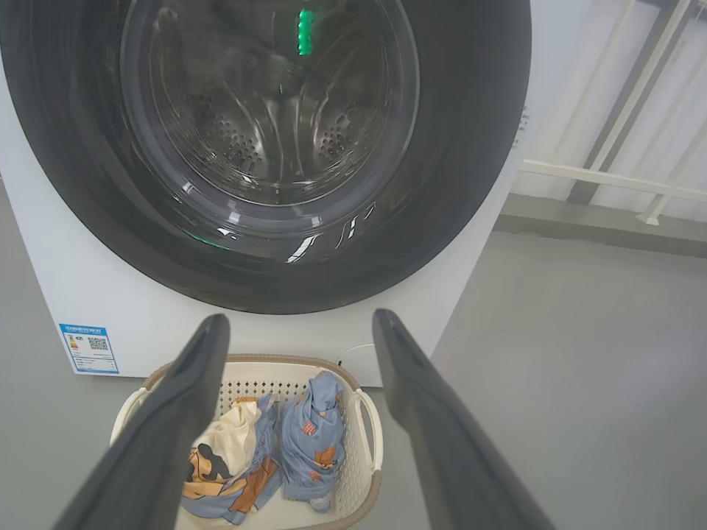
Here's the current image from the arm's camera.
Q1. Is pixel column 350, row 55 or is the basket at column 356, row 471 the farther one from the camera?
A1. basket at column 356, row 471

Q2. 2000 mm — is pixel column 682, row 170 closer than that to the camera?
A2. yep

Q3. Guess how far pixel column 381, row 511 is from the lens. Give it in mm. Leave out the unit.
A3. 497

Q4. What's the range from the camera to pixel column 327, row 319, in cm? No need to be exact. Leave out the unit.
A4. 53

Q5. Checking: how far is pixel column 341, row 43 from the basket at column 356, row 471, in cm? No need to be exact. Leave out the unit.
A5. 47

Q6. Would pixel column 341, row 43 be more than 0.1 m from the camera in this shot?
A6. yep

